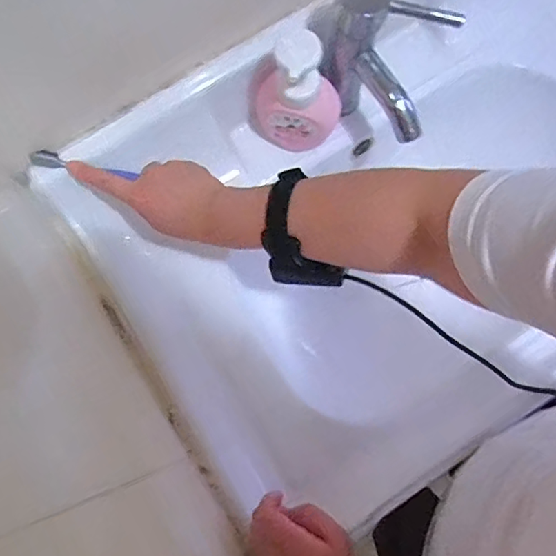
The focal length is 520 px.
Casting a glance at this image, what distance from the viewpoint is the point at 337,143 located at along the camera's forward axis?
625mm

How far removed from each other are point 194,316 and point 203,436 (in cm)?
12.7

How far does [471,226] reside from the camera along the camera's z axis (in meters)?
0.289

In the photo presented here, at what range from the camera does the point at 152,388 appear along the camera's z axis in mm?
522

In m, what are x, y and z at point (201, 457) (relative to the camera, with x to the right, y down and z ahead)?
(-0.074, 0.174, 0.505)

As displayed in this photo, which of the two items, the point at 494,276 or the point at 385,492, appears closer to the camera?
the point at 494,276

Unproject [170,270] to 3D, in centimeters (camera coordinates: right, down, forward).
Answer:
(-12.0, -0.9, 57.7)

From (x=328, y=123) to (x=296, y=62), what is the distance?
0.359 ft

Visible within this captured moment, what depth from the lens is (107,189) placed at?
50.8cm

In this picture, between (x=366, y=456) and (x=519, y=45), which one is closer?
(x=366, y=456)

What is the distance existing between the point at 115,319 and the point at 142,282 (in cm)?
4.9

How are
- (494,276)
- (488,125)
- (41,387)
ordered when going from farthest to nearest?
(488,125)
(41,387)
(494,276)

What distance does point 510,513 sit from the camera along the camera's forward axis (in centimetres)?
32.3

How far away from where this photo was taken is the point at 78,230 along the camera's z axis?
1.818 ft

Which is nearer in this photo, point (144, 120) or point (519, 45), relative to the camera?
point (144, 120)

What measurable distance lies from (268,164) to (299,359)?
237mm

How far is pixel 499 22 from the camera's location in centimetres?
64.3

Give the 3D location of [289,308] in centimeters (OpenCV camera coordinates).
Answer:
(1.3, 3.4, 59.5)

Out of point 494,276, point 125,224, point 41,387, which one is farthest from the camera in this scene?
point 125,224

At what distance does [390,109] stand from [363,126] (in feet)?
0.332

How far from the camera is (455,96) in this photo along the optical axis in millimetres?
648

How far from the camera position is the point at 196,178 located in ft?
1.641

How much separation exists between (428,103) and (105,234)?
42.4 cm
